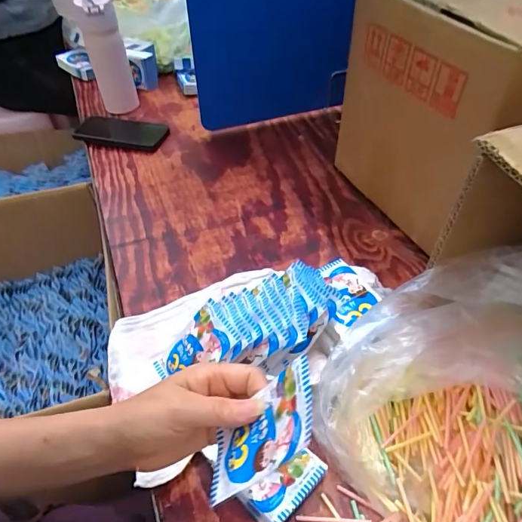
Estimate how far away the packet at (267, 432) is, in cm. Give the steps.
Opposite edges: (311, 388), (210, 497)
True size parallel to the image plane ≈ 9.9 cm
Size in pixels = √((311 − 210)² + (497 − 388)²) = 149 px
Focal length ≈ 420 px
Depth = focal length × true size / size in pixels = 420 × 9.9 / 149 = 27.9 cm
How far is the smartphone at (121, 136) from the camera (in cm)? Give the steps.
Opposite edges: (77, 127), (165, 140)
True size parallel to the image plane ≈ 16.5 cm
Size in pixels = √((165 − 77)² + (140 − 127)²) = 89 px
Depth = focal length × true size / size in pixels = 420 × 16.5 / 89 = 77.9 cm
